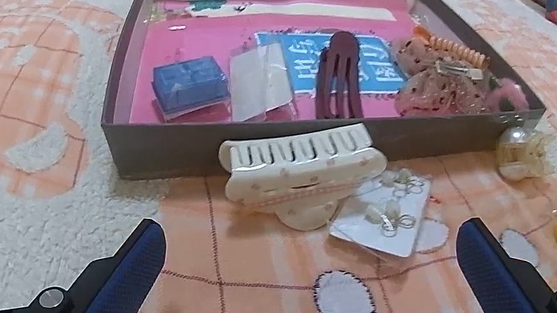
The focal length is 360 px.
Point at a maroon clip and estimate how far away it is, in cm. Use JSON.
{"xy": [339, 58], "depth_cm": 26.4}
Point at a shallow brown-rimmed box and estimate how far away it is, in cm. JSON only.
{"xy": [168, 150], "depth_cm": 16.6}
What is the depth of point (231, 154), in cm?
15.8
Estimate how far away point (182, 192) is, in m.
0.17
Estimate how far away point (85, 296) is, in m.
0.07
